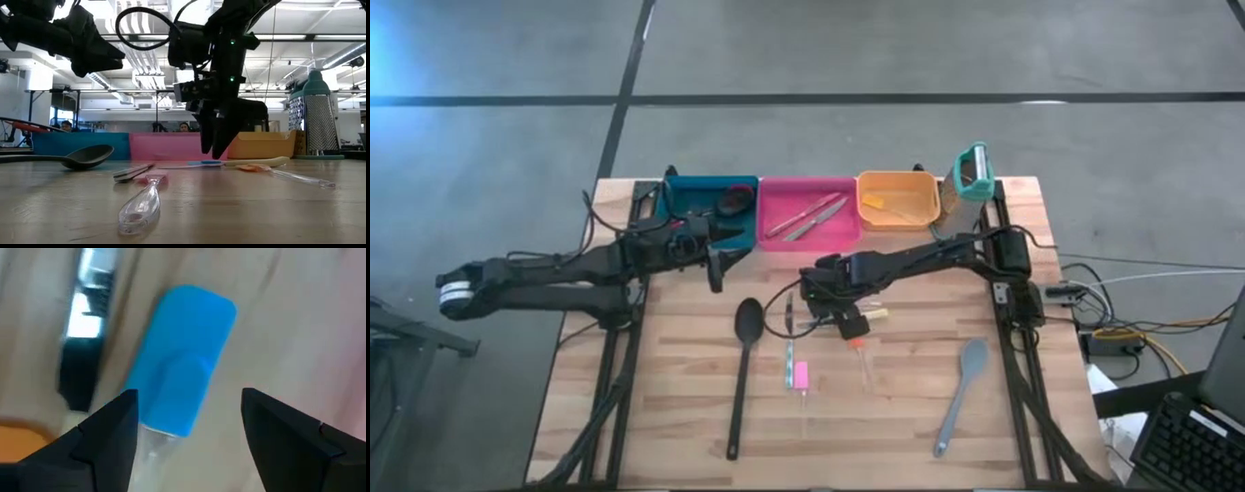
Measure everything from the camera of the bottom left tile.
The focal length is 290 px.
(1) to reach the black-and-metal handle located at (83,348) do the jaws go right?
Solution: No
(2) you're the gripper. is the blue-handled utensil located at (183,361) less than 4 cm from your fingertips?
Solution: Yes
